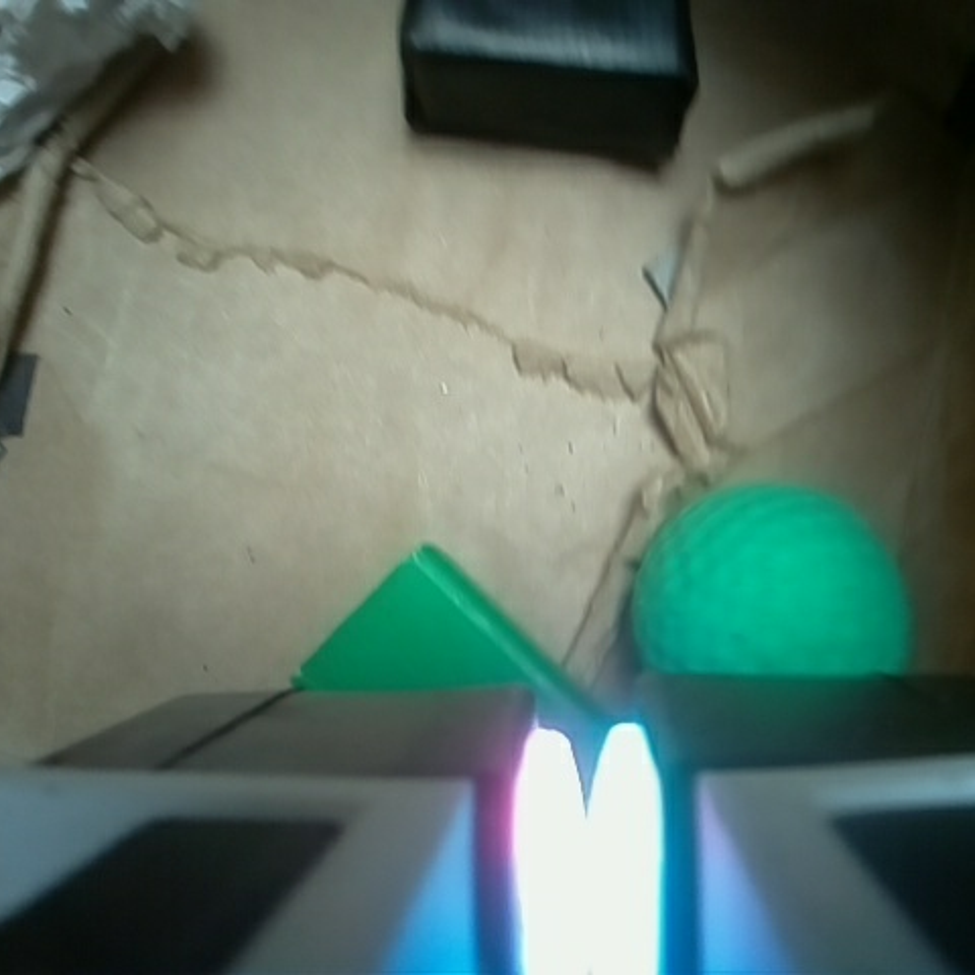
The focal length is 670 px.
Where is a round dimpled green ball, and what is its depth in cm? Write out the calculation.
Location: (766, 579)
Endpoints: (636, 580), (900, 580)
Size in the image = 900 - 636 = 264 px
Physical size: about 3.6 cm
Depth = focal length * physical size / size in the image = 670 * 3.6 / 264 = 9.1 cm
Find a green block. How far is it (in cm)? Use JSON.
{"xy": [427, 630], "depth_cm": 9.8}
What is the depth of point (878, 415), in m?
0.124
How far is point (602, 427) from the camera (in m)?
0.120
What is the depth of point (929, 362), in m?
0.124
